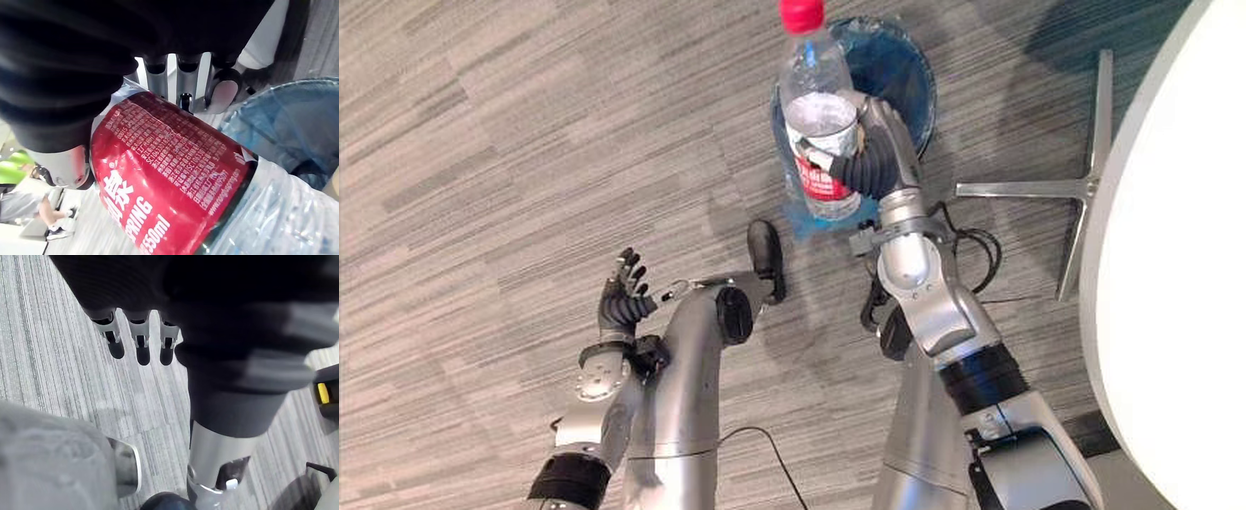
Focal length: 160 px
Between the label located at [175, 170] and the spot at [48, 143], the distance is 56 mm.
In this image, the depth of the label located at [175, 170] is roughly 69 mm.
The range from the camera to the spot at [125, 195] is 73 mm.
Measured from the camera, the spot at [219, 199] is 65 mm away.
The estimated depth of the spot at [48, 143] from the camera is 70 mm.
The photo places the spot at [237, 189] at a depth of 65 mm.
